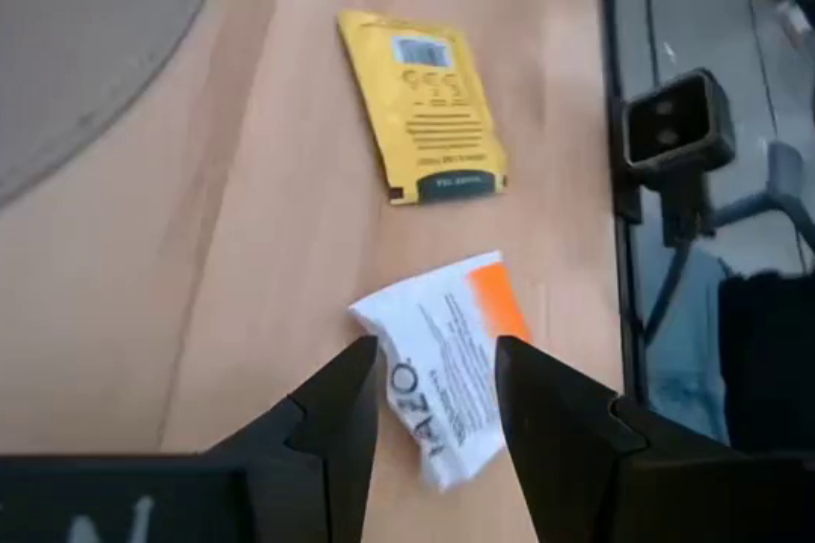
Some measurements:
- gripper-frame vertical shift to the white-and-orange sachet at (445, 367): down by 1 in
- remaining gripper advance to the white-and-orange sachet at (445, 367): 2 in
